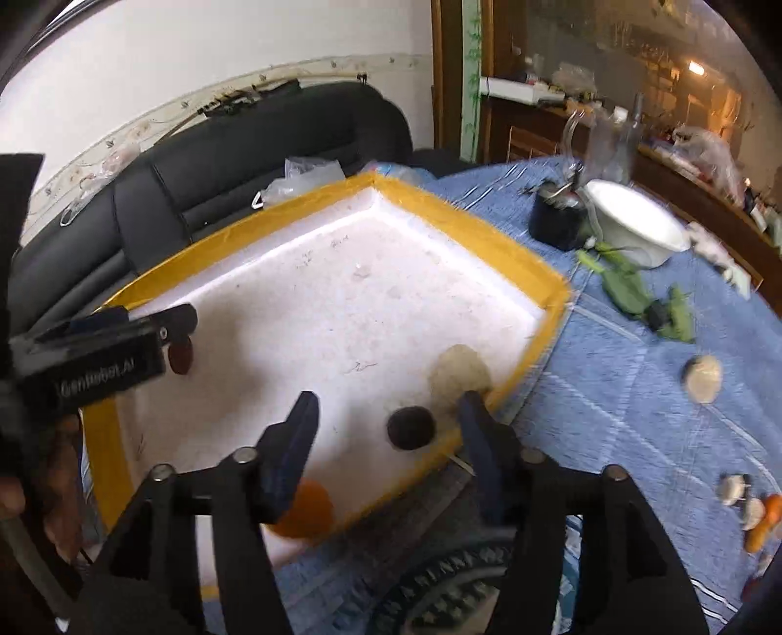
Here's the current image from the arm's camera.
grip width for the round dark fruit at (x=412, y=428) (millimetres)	26
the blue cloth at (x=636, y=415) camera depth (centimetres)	14.9
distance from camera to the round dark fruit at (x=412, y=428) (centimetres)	14.8
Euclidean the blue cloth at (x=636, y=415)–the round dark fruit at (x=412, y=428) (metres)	0.162
